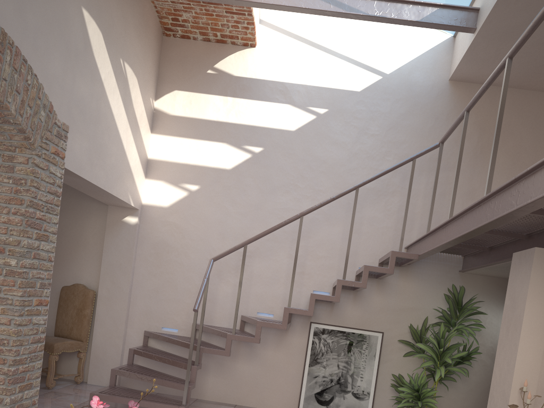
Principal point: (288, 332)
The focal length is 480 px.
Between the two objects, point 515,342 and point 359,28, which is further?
point 359,28

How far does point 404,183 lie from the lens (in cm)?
583

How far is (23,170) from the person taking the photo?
3693 mm

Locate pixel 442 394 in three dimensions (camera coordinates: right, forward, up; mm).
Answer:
(1908, 5948, -763)

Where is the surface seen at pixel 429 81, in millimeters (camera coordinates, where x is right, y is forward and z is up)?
(1689, 5759, 3003)

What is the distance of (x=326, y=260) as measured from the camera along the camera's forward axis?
5.93m

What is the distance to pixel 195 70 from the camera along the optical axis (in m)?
5.88

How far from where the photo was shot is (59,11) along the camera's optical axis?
373 centimetres

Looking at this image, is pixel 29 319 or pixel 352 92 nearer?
pixel 29 319

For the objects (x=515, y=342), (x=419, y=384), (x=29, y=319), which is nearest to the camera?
(x=515, y=342)

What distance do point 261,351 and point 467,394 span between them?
260 centimetres

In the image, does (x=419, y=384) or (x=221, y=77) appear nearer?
(x=419, y=384)

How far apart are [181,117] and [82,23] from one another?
1890mm

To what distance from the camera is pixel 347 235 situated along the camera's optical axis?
5.90m

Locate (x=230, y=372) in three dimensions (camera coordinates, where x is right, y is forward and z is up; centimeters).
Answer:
(-72, 606, -50)

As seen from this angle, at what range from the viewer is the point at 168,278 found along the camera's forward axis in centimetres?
603

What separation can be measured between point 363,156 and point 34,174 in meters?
3.69

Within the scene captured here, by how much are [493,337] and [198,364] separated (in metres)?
3.55

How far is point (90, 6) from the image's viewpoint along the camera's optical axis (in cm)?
416

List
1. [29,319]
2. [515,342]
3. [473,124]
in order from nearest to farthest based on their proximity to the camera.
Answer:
1. [515,342]
2. [29,319]
3. [473,124]

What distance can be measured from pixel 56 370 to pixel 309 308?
11.3ft

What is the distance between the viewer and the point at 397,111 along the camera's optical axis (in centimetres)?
579

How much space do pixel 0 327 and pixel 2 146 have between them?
54.6 inches
